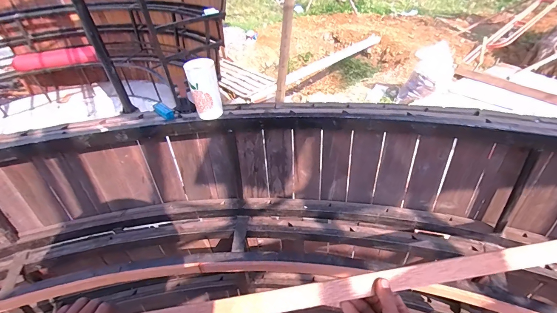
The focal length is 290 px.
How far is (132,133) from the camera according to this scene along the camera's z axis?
74.0 centimetres

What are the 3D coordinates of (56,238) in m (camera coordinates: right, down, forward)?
(-0.661, 0.244, 0.860)

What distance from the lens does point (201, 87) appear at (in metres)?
0.675

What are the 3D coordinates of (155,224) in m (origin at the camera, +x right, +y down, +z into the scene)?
(-0.383, 0.211, 0.899)

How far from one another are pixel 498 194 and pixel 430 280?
428 mm

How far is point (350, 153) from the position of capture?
2.569ft

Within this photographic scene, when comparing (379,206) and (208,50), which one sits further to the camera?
(208,50)

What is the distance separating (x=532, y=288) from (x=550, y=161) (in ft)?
1.198

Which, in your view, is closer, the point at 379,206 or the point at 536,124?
the point at 536,124

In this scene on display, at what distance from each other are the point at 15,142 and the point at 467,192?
1.143 meters

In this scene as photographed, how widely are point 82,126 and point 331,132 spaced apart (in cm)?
63.5

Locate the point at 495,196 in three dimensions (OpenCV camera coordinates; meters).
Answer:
(0.541, 0.100, 0.722)

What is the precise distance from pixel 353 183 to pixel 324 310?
41.5 centimetres

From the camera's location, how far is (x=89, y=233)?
0.870 meters

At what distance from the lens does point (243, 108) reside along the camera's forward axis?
76.6 cm

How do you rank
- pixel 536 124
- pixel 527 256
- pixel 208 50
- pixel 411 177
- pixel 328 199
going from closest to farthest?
pixel 527 256 < pixel 536 124 < pixel 411 177 < pixel 328 199 < pixel 208 50

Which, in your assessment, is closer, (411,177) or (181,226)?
(411,177)

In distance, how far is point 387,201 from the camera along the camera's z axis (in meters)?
0.826

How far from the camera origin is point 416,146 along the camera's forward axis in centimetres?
72.8

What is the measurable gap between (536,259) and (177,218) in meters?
0.840

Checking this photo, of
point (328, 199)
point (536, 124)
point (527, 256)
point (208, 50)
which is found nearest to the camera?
point (527, 256)

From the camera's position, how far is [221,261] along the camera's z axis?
0.779 meters

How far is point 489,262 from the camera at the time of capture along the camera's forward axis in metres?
0.445
